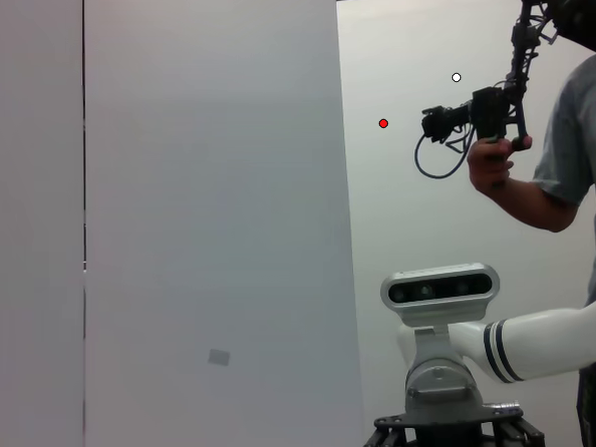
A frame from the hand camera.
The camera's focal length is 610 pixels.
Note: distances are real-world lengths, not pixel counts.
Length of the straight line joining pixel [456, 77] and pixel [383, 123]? 1.1 feet.
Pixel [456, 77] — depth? 7.8 feet.
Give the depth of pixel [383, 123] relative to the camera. 7.6 feet.
